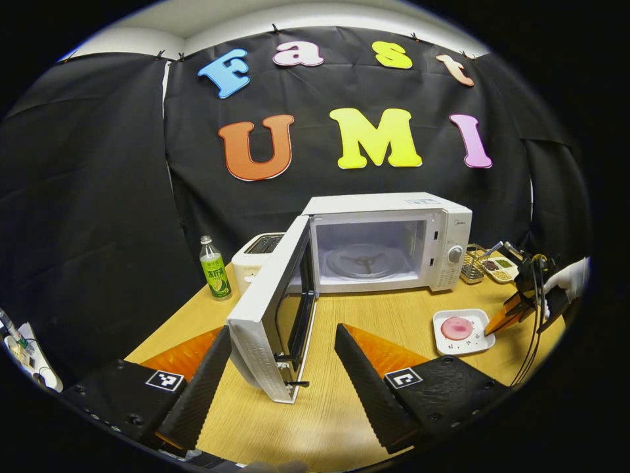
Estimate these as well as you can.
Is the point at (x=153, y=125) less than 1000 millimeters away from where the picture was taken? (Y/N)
Y
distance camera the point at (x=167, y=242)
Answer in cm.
69.9 centimeters
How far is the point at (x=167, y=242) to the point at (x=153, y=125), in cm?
58.0 centimeters
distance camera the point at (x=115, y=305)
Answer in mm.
482 millimeters
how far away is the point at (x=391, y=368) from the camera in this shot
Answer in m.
0.084 meters
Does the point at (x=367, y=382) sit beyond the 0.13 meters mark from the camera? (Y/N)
N
